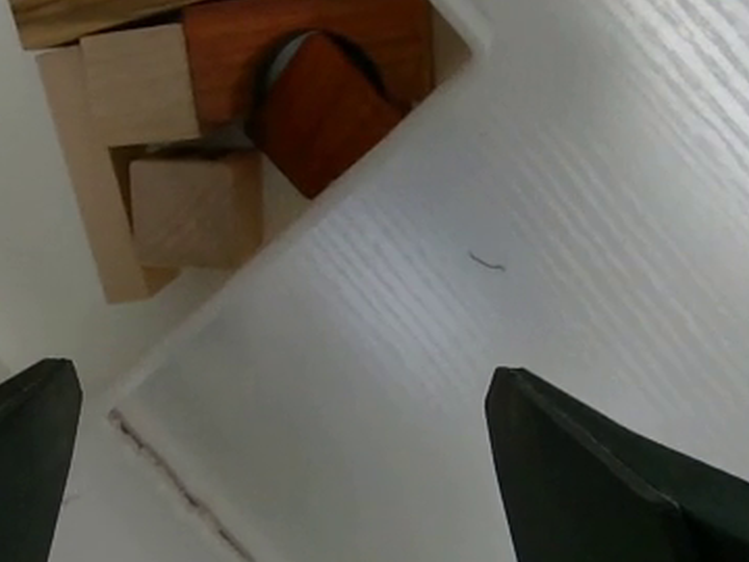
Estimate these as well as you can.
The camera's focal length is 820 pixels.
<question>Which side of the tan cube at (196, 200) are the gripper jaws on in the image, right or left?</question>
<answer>Right</answer>
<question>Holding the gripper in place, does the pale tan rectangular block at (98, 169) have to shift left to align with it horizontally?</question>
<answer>No</answer>
